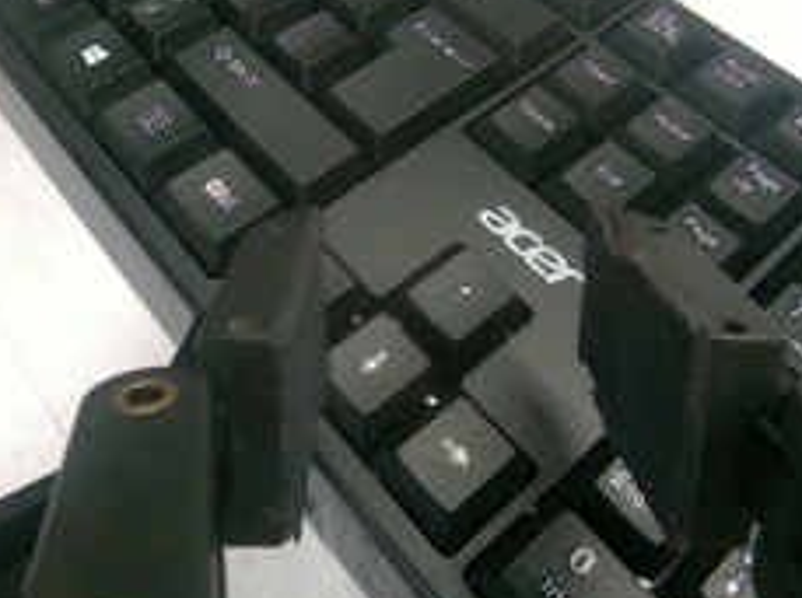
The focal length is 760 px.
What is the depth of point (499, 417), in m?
0.120
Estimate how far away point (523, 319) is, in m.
0.130
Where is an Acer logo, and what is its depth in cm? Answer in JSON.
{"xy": [544, 260], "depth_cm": 13.6}
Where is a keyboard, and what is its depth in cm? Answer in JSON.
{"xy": [288, 26], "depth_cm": 16.7}
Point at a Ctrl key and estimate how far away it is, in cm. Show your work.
Pixel: (215, 201)
Opposite edges: (182, 240), (249, 173)
Span in pixels = √((249 − 182)² + (240 − 173)²) = 95 px
Real span ≈ 1.7 cm
Depth = focal length × real span / span in pixels = 760 × 1.7 / 95 = 13.6 cm
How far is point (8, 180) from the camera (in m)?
0.164
